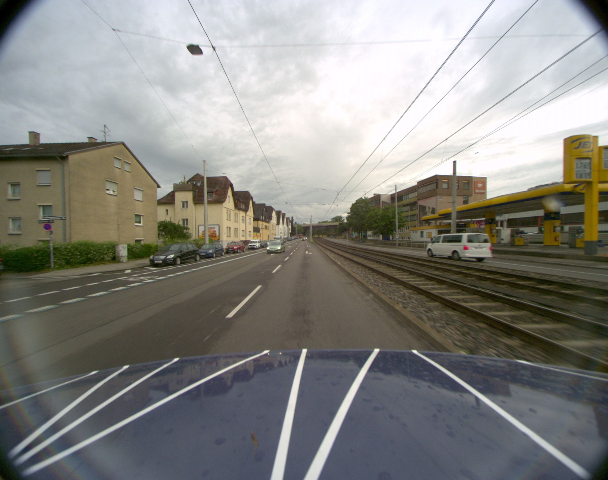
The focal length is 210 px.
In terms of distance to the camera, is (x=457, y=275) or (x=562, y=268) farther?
(x=562, y=268)

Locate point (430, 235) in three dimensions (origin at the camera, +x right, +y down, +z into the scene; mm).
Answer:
(24933, -1347, 42600)

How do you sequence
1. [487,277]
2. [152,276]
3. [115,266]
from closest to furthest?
[487,277]
[152,276]
[115,266]

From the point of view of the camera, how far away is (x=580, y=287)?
6.86 meters

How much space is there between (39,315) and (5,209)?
20724mm

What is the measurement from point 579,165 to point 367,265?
15485mm

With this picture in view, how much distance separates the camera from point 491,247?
12.9 metres

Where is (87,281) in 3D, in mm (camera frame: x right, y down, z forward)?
(-10464, 1870, 10242)

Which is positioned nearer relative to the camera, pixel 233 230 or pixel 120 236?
pixel 120 236

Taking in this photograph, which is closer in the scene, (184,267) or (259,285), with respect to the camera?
(259,285)

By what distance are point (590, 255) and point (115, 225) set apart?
37.3 m

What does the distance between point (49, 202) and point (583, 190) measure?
137 feet

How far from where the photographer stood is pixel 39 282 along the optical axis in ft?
33.9

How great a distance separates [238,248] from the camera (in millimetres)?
28514

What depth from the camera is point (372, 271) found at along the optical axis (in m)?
10.8

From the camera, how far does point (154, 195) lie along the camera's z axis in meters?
25.0

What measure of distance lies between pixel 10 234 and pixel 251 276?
21.7m

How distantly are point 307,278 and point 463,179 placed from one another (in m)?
60.2

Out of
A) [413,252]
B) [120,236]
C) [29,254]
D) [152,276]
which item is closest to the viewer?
[152,276]

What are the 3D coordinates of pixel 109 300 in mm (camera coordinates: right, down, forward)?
(-6032, 1792, 6574)

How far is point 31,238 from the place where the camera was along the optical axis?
16.7 meters

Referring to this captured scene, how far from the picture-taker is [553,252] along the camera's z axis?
1784cm

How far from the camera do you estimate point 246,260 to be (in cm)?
1857
